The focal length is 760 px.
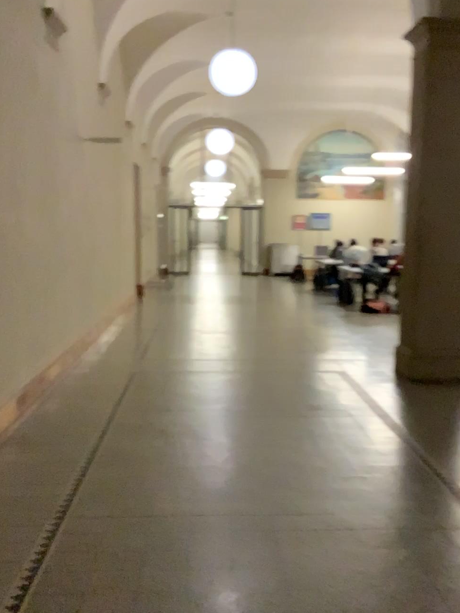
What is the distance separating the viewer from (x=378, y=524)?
3590 mm

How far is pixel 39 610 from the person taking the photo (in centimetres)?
280

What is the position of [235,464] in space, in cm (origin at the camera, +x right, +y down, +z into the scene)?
(3, 93, 448)

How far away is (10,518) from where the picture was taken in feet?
12.1

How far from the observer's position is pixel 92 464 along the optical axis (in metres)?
4.48

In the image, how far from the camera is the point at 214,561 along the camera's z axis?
322 centimetres

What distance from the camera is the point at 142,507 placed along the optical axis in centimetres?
381

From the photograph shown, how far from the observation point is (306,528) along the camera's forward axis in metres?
3.56

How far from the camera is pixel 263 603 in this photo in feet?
9.36

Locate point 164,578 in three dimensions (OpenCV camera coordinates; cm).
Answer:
(-27, 110, 305)

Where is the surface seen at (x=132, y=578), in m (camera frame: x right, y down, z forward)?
(-0.39, 1.10, 3.05)

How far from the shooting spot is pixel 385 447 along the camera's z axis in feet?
15.8
